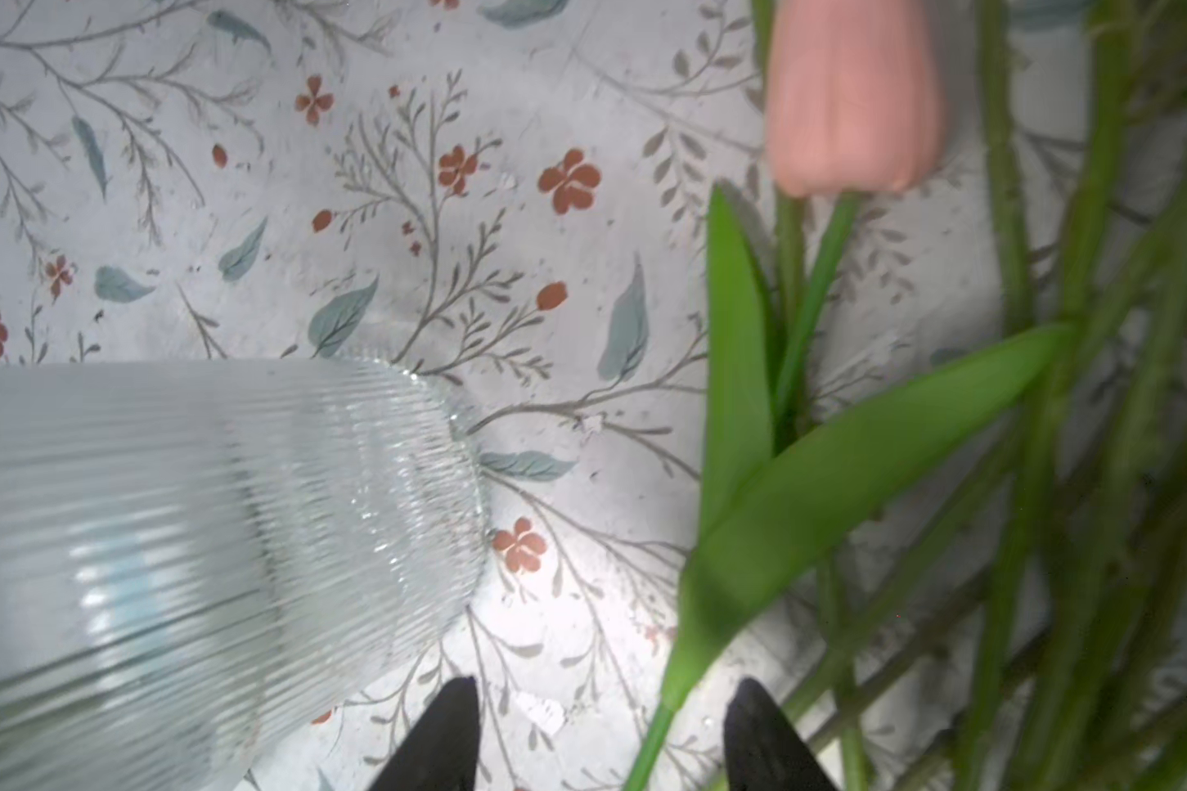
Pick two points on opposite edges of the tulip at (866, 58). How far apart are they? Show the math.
Physical size ≈ 2.9 cm
Opposite edges: (769, 58), (933, 58)
Size in the image = 933 − 769 = 164 px
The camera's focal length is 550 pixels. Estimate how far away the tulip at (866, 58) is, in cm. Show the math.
Distance = focal length × physical size ÷ size in the image = 550 × 2.9 ÷ 164 = 9.7 cm
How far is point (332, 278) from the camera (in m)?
0.174
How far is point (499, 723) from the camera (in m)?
0.160
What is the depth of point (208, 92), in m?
0.189
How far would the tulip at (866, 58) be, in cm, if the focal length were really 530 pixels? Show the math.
Distance = focal length × physical size ÷ size in the image = 530 × 2.9 ÷ 164 = 9.4 cm
